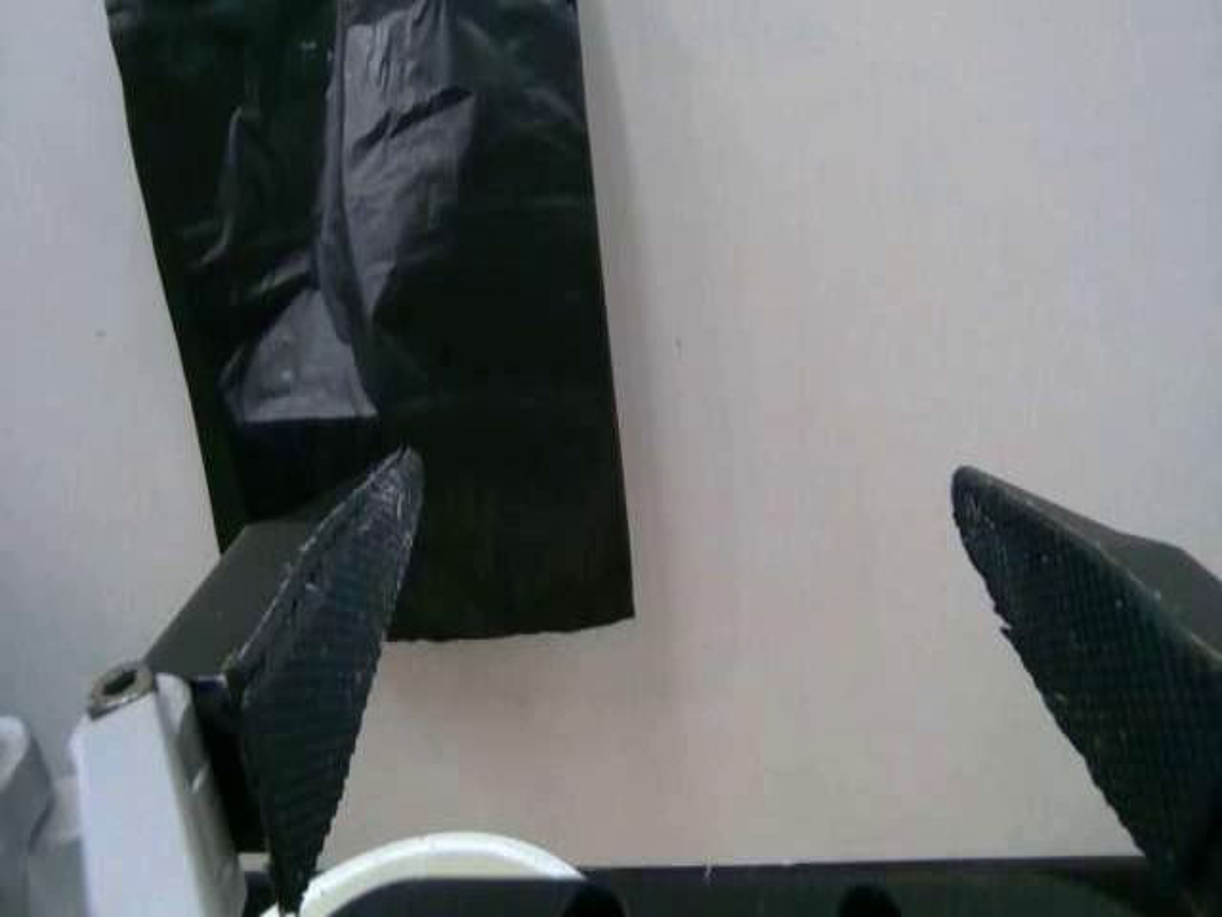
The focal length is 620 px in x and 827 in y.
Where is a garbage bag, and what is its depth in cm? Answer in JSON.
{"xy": [367, 176], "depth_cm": 41.6}
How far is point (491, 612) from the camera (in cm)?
49.9
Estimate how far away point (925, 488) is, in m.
0.495
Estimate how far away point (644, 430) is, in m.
0.505
